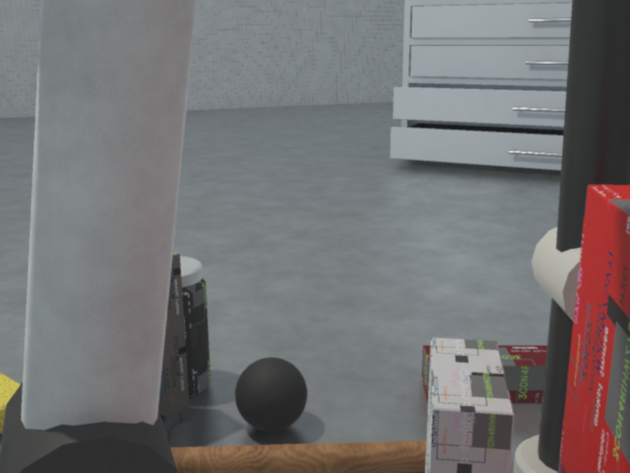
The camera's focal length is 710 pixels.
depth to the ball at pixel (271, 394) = 61.5 centimeters
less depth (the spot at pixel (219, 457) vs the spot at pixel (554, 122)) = The spot at pixel (219, 457)
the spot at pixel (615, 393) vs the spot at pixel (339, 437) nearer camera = The spot at pixel (615, 393)
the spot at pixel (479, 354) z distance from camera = 41.6 centimeters
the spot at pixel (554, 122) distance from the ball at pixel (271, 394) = 135.7 centimeters
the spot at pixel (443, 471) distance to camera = 36.6 centimeters
